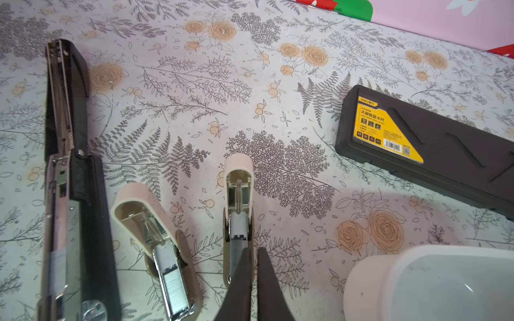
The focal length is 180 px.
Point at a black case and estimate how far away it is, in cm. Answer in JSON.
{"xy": [445, 150], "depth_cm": 20.5}
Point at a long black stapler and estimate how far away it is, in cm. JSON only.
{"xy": [83, 180], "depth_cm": 15.9}
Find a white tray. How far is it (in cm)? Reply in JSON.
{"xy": [367, 283], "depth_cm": 13.2}
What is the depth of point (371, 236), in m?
0.187
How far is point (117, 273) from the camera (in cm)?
15.4
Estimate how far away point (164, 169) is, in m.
0.190
